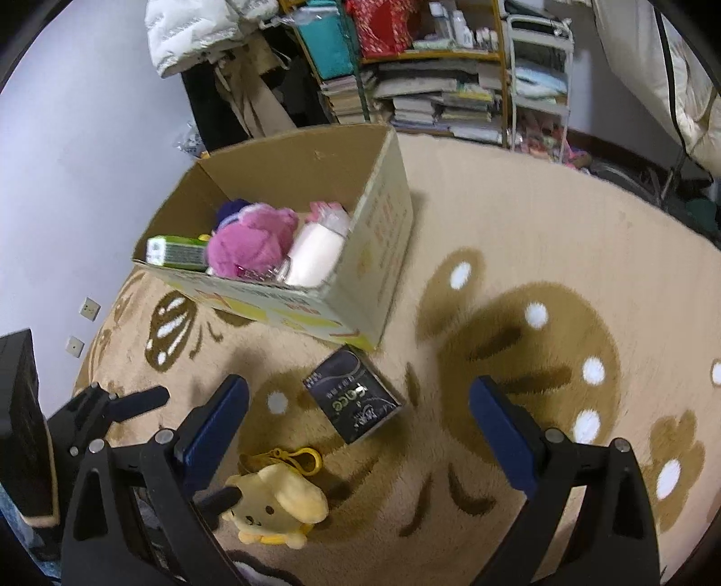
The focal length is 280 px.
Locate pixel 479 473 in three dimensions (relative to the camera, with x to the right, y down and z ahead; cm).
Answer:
(8.5, 12.3, 15.5)

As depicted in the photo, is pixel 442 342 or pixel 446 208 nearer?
pixel 442 342

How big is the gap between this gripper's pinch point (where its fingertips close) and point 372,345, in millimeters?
84

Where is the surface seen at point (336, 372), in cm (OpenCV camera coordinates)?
(-1.6, 5.4, 20.1)

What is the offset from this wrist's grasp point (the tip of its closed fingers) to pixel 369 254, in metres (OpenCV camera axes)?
(0.005, -0.064, 0.040)

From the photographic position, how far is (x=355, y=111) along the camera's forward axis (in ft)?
2.893

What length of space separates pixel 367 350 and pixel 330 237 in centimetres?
10.0

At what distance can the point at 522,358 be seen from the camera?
0.182m

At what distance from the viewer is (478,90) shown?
2.229 feet

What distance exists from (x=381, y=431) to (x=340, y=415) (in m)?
0.034

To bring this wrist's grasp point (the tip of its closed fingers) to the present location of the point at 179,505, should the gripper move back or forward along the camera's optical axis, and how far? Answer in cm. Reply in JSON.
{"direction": "back", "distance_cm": 8.9}

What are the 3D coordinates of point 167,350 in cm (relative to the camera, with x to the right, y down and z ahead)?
(-24.9, 6.7, 29.5)

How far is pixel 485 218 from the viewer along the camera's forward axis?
0.251 metres

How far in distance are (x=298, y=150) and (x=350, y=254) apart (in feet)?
0.483

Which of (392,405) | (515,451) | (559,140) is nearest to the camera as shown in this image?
(515,451)

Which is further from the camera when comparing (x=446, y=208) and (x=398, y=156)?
(x=446, y=208)

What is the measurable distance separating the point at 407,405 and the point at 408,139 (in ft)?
1.194

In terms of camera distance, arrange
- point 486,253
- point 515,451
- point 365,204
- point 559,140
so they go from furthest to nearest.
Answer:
point 559,140 → point 486,253 → point 365,204 → point 515,451

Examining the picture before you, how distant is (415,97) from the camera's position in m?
0.786

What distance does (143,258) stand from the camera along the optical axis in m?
0.226

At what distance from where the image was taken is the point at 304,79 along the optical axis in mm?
871

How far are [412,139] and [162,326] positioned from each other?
17.70 inches

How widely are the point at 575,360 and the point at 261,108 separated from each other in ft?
4.054

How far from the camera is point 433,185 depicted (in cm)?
29.4

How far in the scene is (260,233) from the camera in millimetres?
171

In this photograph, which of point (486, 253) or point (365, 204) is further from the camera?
point (486, 253)

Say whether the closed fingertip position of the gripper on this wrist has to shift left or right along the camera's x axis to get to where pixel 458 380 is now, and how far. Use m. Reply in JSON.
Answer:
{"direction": "right", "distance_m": 0.073}
